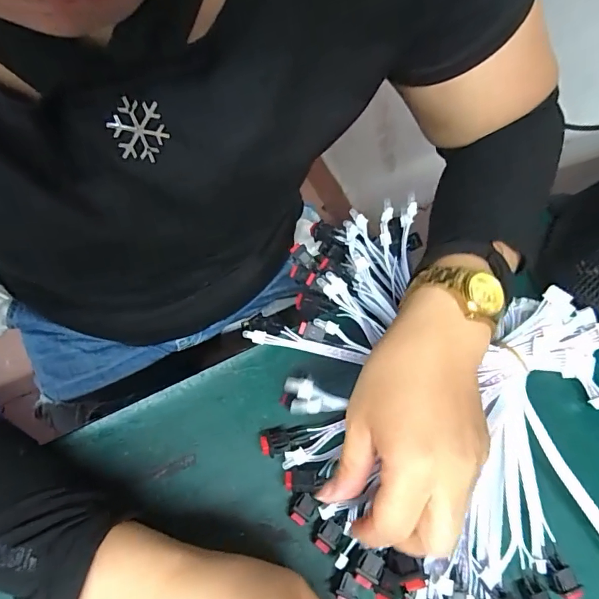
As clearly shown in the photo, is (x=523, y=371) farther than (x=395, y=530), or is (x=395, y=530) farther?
(x=523, y=371)

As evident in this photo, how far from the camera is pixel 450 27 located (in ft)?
0.839

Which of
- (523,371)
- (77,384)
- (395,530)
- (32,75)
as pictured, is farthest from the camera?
(77,384)

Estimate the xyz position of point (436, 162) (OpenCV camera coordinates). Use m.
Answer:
(0.282, -0.276, 0.980)

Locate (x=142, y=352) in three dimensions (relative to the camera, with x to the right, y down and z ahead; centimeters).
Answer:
(-16.2, 5.8, 41.0)

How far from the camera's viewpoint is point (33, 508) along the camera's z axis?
0.196 m

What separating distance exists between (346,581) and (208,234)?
22.6 centimetres

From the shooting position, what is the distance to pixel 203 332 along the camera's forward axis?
1.370ft

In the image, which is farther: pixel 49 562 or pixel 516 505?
pixel 516 505

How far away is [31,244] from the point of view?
0.207 m

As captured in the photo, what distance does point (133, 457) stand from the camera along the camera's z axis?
0.263 m

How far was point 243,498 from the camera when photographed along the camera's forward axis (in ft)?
0.856

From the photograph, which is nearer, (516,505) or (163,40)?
(163,40)

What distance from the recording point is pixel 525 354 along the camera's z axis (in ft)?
0.952

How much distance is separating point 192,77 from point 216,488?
0.235 meters

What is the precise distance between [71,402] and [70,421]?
0.061 feet

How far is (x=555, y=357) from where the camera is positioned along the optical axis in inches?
11.18

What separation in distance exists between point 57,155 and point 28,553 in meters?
0.191

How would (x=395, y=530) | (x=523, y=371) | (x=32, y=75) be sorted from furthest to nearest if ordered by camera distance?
(x=523, y=371) > (x=395, y=530) > (x=32, y=75)

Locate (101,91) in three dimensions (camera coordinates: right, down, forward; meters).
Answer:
(-0.090, -0.090, 0.194)

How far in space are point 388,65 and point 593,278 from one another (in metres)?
0.194

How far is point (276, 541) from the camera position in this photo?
0.254 meters

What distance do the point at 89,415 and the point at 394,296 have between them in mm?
302
